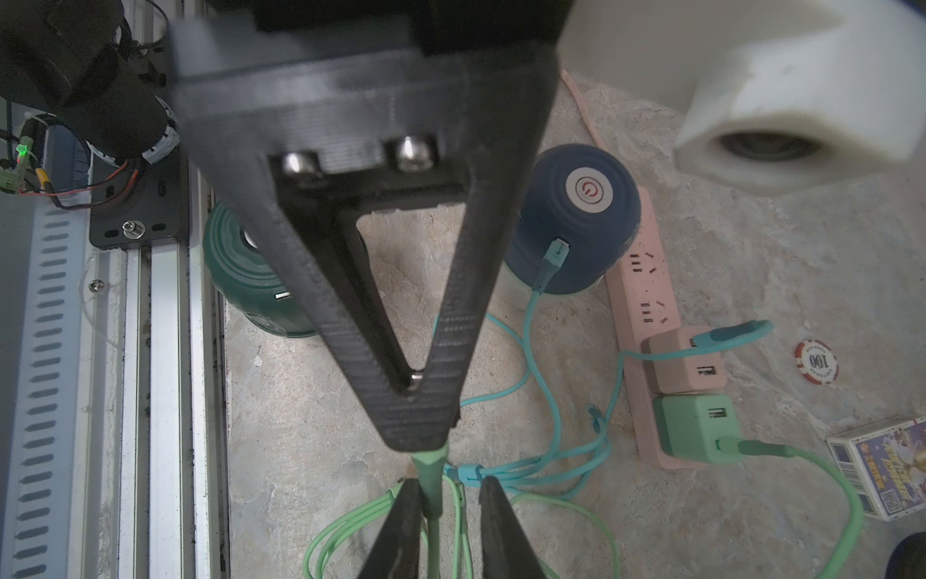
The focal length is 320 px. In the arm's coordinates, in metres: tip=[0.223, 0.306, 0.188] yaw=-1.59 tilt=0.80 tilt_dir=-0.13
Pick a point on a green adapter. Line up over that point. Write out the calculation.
Green adapter: at (696, 419)
Spot straight below the gripper: (450, 492)
Error right in the picture ≈ 0.178 m
Error up in the picture ≈ 0.023 m
Picture right, in the arm's axes = (cos(yaw), sin(yaw)) = (cos(-1.59), sin(-1.59)) = (-0.019, -1.000)
Picture up, in the arm's axes = (-sin(yaw), cos(yaw)) = (1.000, -0.019)
Move = error right · picture right + error up · picture up = 0.178 · (-0.019, -1.000) + 0.023 · (1.000, -0.019) = (0.020, -0.178) m
Goal = tip + move = (0.223, 0.306) + (0.020, -0.178) = (0.243, 0.128) m
Length of the move = √(0.020² + (-0.178)²) = 0.179 m
Lined up before moving (within 0.02 m)? 0.179 ≥ 0.02, so no
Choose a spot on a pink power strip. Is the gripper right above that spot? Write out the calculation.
Pink power strip: at (644, 308)
Spot straight below the gripper: (450, 492)
Error right in the picture ≈ 0.184 m
Error up in the picture ≈ 0.109 m
Picture right, in the arm's axes = (cos(yaw), sin(yaw)) = (cos(-1.59), sin(-1.59)) = (-0.019, -1.000)
Picture up, in the arm's axes = (-sin(yaw), cos(yaw)) = (1.000, -0.019)
Move = error right · picture right + error up · picture up = 0.184 · (-0.019, -1.000) + 0.109 · (1.000, -0.019) = (0.106, -0.186) m
Goal = tip + move = (0.223, 0.306) + (0.106, -0.186) = (0.329, 0.120) m
Length of the move = √(0.106² + (-0.186)²) = 0.214 m
Lined up (within 0.02 m)? 0.214 ≥ 0.02, so no
